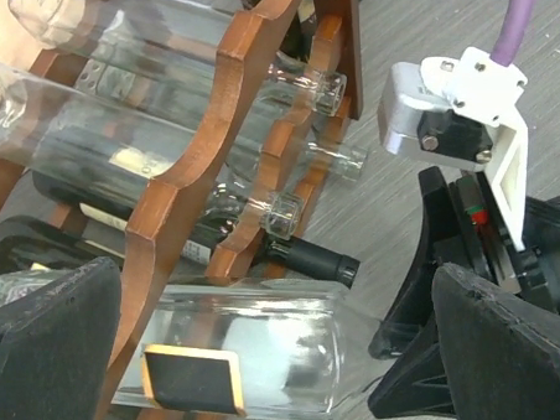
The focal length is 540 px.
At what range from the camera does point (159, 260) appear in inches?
9.52

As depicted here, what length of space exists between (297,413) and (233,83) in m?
0.163

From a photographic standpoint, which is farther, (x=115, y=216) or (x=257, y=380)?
(x=115, y=216)

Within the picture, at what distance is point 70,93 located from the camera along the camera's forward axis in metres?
0.380

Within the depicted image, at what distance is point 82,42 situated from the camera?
41.8 cm

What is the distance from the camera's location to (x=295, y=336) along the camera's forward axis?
0.857ft

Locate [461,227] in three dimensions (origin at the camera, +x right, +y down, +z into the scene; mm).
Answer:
(73, 7, 214)

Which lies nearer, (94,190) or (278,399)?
(278,399)

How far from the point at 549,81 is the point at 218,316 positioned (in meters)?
0.411

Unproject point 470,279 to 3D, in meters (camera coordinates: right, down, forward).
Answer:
(0.044, 0.016, 0.124)

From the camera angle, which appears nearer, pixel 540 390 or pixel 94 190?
pixel 540 390

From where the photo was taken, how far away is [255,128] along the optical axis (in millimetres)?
380

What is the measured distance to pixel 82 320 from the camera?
0.394ft

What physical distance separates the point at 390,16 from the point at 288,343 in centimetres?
41.5

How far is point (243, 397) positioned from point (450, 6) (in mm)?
461

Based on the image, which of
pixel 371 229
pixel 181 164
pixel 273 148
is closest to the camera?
pixel 181 164

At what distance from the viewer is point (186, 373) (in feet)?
0.866

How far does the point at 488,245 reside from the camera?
20.7 cm

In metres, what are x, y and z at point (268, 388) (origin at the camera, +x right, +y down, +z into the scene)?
(-0.006, 0.086, 0.258)

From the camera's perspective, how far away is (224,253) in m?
0.338

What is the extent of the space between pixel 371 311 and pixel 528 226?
26.1 cm

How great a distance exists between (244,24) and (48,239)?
0.930 feet

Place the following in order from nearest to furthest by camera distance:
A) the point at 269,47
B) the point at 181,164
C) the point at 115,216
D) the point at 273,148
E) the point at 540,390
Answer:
the point at 540,390 → the point at 181,164 → the point at 269,47 → the point at 273,148 → the point at 115,216
